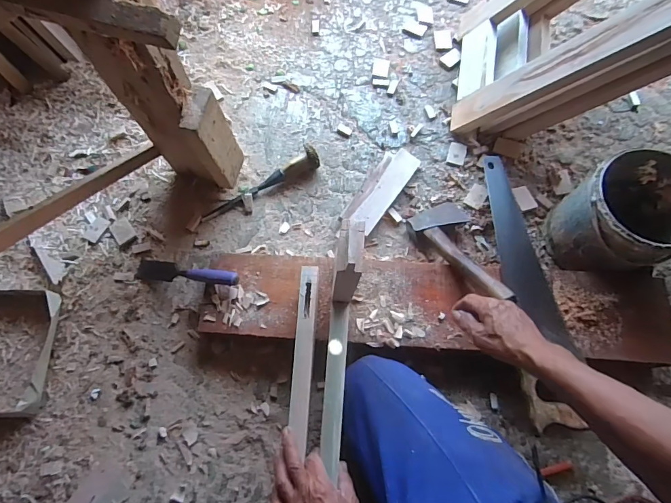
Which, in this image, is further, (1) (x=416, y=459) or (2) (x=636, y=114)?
(2) (x=636, y=114)

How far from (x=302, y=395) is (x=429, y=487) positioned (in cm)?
21.0

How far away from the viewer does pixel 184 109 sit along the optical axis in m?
0.591

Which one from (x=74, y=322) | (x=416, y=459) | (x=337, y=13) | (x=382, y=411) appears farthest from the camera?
(x=337, y=13)

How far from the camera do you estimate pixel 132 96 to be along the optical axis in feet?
1.924

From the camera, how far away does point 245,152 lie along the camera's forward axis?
89.8cm

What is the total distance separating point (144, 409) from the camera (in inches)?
28.28

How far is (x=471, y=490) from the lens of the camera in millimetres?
488

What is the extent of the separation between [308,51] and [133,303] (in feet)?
2.321

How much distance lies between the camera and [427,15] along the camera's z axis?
1028 millimetres

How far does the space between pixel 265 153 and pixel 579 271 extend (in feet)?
2.172

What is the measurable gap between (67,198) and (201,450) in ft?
1.564

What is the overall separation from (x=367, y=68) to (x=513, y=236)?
51.9cm

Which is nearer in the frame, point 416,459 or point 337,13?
point 416,459

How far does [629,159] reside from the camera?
0.730 metres

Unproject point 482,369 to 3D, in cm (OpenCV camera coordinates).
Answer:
(27.1, 22.0, 77.1)

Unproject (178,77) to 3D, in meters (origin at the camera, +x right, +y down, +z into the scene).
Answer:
(-0.222, -0.246, 0.561)

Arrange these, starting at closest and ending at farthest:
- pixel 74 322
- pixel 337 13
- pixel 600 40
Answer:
pixel 600 40 < pixel 74 322 < pixel 337 13

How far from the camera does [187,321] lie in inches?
30.25

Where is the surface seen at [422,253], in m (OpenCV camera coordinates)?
(0.174, 0.005, 0.833)

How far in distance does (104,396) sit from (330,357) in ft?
1.424

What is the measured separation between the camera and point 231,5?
3.357 feet

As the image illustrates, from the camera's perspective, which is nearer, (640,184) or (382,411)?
(382,411)
